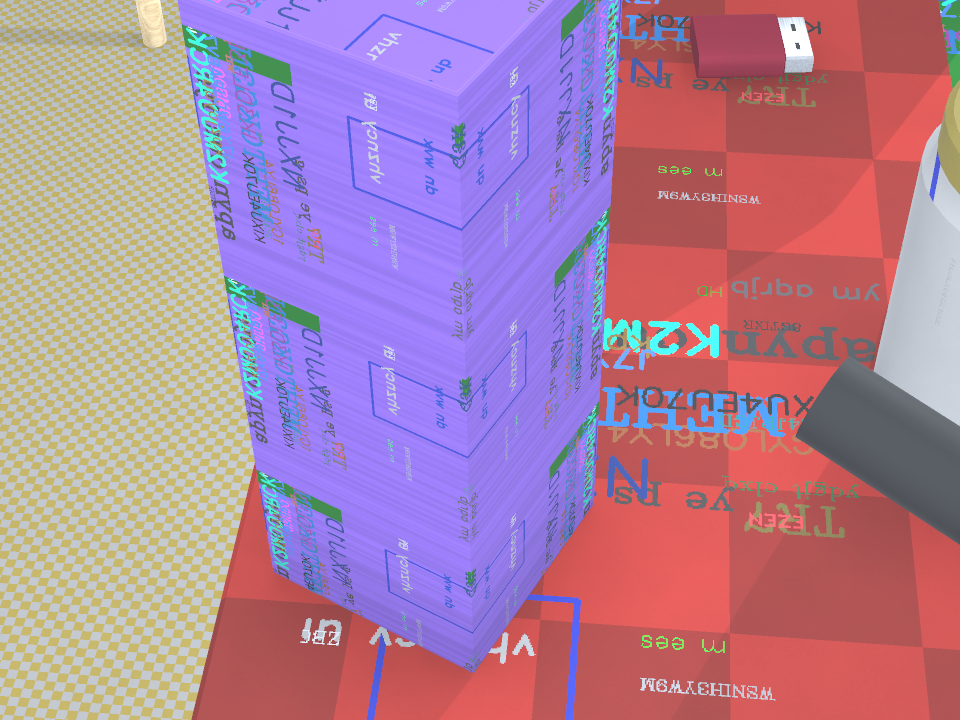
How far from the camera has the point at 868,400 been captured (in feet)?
1.19

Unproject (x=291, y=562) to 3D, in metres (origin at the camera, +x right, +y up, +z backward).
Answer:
(-0.056, -0.060, -0.500)

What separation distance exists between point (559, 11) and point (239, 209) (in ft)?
0.30

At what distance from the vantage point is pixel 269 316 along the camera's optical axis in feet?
1.39

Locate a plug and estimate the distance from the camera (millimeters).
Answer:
(749, 45), 675 millimeters

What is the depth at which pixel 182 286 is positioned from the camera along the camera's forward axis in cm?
171.9

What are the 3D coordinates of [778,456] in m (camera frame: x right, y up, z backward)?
(0.096, -0.031, -0.541)

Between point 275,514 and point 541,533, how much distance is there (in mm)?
77

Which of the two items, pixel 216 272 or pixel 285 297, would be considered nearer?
pixel 285 297

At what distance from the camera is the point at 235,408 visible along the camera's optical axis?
160.1 cm

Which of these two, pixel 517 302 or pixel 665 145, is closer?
pixel 517 302

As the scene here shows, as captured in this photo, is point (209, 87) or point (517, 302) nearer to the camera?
point (209, 87)

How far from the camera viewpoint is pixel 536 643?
49.2cm

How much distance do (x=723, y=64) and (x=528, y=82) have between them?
0.33 m

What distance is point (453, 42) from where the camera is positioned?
34.8cm

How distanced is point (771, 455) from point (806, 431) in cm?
17.4

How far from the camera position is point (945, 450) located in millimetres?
358

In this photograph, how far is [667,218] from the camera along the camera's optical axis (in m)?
0.62
